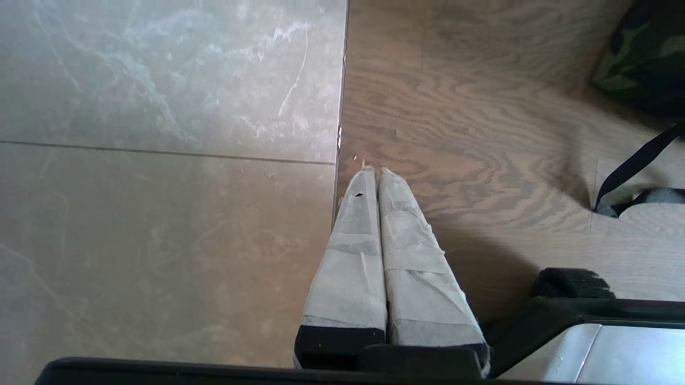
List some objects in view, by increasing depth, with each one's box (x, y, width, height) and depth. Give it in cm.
1. camouflage bag: [592, 0, 93, 218], 47.5 cm
2. black strap: [593, 123, 92, 95], 51.8 cm

